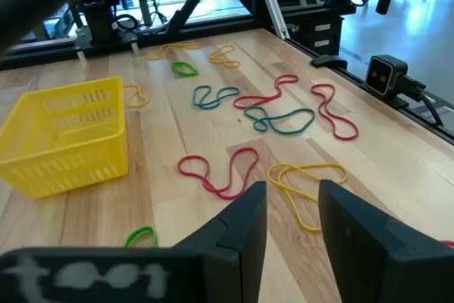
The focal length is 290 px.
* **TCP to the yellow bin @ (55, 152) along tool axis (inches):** 5.7
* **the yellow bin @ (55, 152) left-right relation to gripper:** left
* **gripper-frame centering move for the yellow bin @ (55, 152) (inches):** left 7.9 and down 1.6
